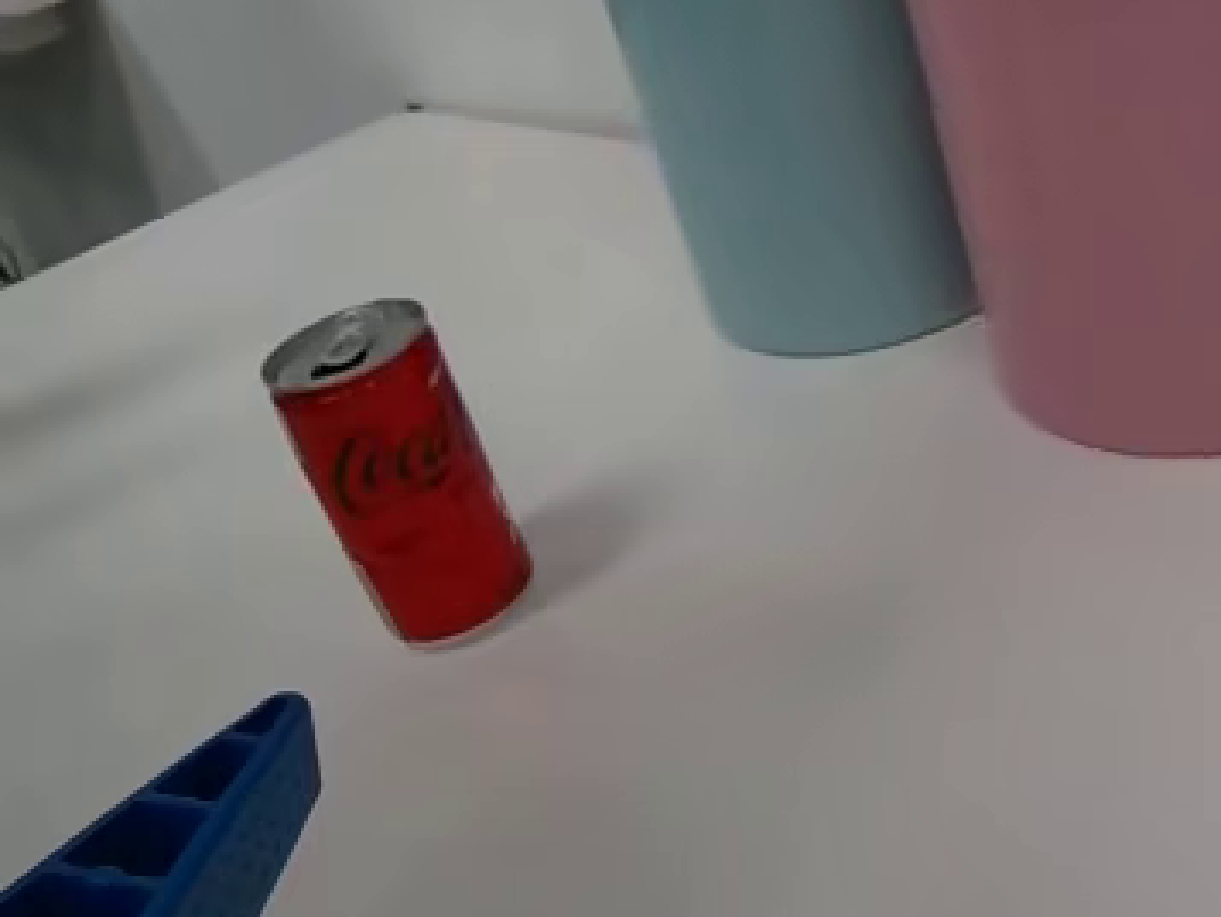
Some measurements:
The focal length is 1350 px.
Going straight from the small red aluminum can seen at 377,422 to the pink bin seen at 1164,11 covers 25.2 centimeters.
The small red aluminum can measures 4.9 centimeters across.
The longest measurement of the small red aluminum can is around 10.9 centimeters.
